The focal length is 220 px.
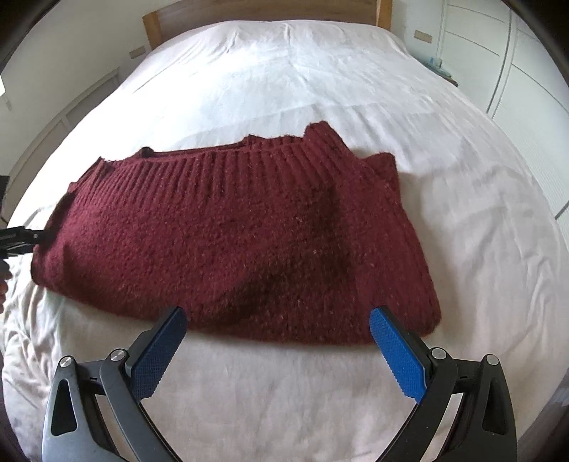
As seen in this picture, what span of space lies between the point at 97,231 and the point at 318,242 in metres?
0.246

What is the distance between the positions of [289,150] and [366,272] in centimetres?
15.2

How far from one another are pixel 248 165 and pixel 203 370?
198mm

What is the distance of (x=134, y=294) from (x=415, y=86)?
71.7 cm

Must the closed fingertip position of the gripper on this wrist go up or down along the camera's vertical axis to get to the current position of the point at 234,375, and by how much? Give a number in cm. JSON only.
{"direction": "down", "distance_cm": 6.7}

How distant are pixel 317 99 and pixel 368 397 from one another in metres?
0.426

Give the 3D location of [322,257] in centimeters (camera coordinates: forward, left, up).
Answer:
(17.2, -3.4, -1.2)

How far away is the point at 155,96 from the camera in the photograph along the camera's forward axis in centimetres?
45.1

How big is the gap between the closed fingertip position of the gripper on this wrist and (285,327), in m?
0.034

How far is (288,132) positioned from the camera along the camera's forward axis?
0.275 meters

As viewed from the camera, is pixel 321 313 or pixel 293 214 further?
pixel 293 214

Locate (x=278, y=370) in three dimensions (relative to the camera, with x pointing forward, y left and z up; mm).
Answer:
(147, 1, -97)

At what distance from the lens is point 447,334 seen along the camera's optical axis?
14.2 centimetres

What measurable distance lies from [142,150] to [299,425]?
381mm

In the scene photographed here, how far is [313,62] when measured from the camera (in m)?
0.491

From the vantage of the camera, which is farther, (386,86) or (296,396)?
(386,86)

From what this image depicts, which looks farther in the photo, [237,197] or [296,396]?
[237,197]

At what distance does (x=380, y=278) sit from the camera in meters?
0.158

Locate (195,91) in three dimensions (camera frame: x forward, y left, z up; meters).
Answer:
(0.407, 0.202, 0.362)

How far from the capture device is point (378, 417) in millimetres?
120

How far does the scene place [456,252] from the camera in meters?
0.176

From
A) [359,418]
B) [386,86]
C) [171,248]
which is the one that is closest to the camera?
[359,418]

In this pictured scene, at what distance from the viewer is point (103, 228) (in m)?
0.193

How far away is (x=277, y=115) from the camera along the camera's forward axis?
0.301 meters

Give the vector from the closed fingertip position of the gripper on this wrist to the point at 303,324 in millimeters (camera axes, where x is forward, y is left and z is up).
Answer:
(23, -16, -23)

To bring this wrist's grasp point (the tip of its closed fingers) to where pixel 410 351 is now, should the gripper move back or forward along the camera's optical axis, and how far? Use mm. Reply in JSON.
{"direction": "back", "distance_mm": 62}

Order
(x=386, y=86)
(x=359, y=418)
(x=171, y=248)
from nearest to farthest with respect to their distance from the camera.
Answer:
(x=359, y=418), (x=171, y=248), (x=386, y=86)
